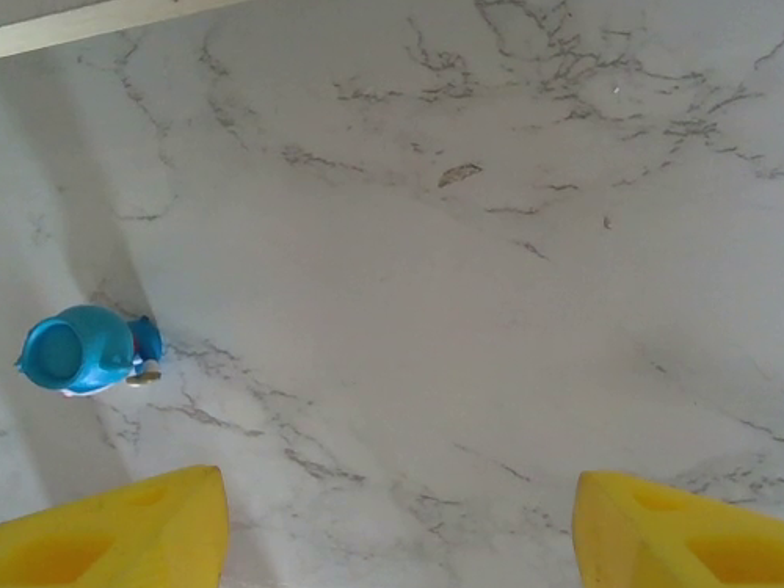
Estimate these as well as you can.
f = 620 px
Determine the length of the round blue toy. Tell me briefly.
It comes to about 4.5cm.
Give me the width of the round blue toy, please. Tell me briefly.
Around 2.8cm across.
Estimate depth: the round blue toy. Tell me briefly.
18.4cm from the camera.
